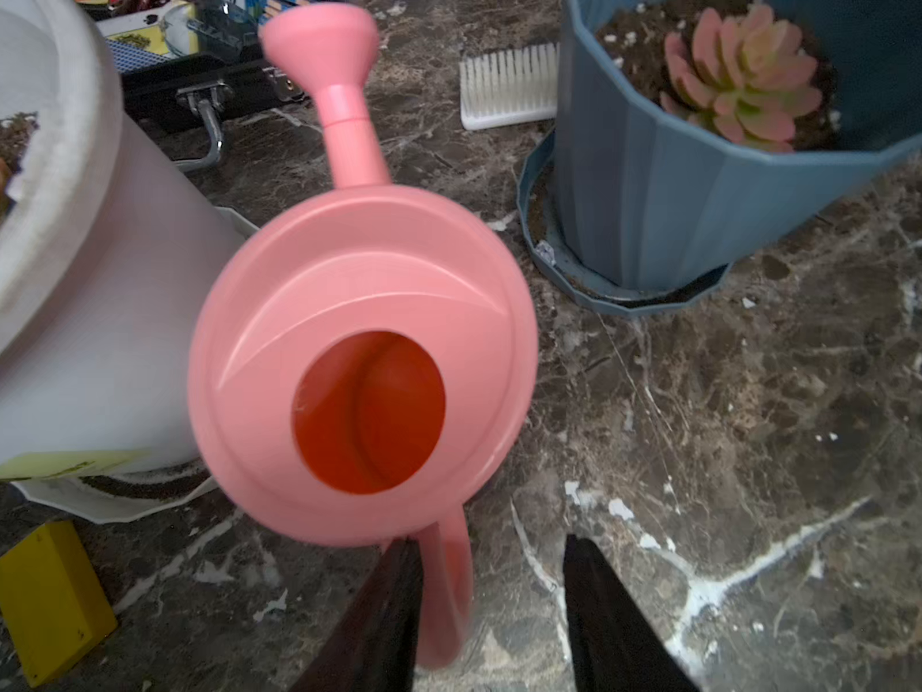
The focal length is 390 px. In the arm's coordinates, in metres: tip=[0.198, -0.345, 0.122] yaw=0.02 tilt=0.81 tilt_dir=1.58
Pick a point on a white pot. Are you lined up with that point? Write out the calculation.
White pot: pixel (80, 294)
Spot straight below the gripper: (488, 518)
Offset right in the image ≈ -0.121 m
Offset up in the image ≈ 0.065 m
Image right, in the arm's axes = (cos(yaw), sin(yaw)) = (cos(0.02), sin(0.02)) = (1.000, 0.020)
Image up, in the arm's axes = (-sin(yaw), cos(yaw)) = (-0.020, 1.000)
Move = offset right × image right + offset up × image up = -0.121 × (1.000, 0.020) + 0.065 × (-0.020, 1.000) = (-0.122, 0.063) m
New position = tip + move = (0.198, -0.345) + (-0.122, 0.063) = (0.076, -0.282) m
Distance to move = √((-0.122)² + 0.063²) = 0.137 m
Lined up (within 0.02 m)? 0.137 ≥ 0.02, so no
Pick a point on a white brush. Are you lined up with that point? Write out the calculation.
White brush: pixel (507, 80)
Spot straight below the gripper: (488, 518)
Offset right in the image ≈ 0.012 m
Offset up in the image ≈ 0.246 m
Image right, in the arm's axes = (cos(yaw), sin(yaw)) = (cos(0.02), sin(0.02)) = (1.000, 0.020)
Image up, in the arm's axes = (-sin(yaw), cos(yaw)) = (-0.020, 1.000)
Move = offset right × image right + offset up × image up = 0.012 × (1.000, 0.020) + 0.246 × (-0.020, 1.000) = (0.007, 0.246) m
New position = tip + move = (0.198, -0.345) + (0.007, 0.246) = (0.205, -0.099) m
Distance to move = √(0.007² + 0.246²) = 0.246 m
Lined up (within 0.02 m)? 0.246 ≥ 0.02, so no
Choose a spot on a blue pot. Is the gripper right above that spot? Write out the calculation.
Blue pot: pixel (672, 200)
Spot straight below the gripper: (488, 518)
Offset right in the image ≈ 0.063 m
Offset up in the image ≈ 0.102 m
Image right, in the arm's axes = (cos(yaw), sin(yaw)) = (cos(0.02), sin(0.02)) = (1.000, 0.020)
Image up, in the arm's axes = (-sin(yaw), cos(yaw)) = (-0.020, 1.000)
Move = offset right × image right + offset up × image up = 0.063 × (1.000, 0.020) + 0.102 × (-0.020, 1.000) = (0.061, 0.103) m
New position = tip + move = (0.198, -0.345) + (0.061, 0.103) = (0.259, -0.242) m
Distance to move = √(0.061² + 0.103²) = 0.120 m
Lined up (within 0.02 m)? 0.120 ≥ 0.02, so no
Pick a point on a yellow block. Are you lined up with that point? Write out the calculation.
Yellow block: pixel (57, 613)
Spot straight below the gripper: (488, 518)
Offset right in the image ≈ -0.197 m
Offset up in the image ≈ -0.037 m
Image right, in the arm's axes = (cos(yaw), sin(yaw)) = (cos(0.02), sin(0.02)) = (1.000, 0.020)
Image up, in the arm's axes = (-sin(yaw), cos(yaw)) = (-0.020, 1.000)
Move = offset right × image right + offset up × image up = -0.197 × (1.000, 0.020) + (-0.037) × (-0.020, 1.000) = (-0.196, -0.041) m
New position = tip + move = (0.198, -0.345) + (-0.196, -0.041) = (0.002, -0.386) m
Distance to move = √((-0.196)² + (-0.041)²) = 0.200 m
Lined up (within 0.02 m)? 0.200 ≥ 0.02, so no
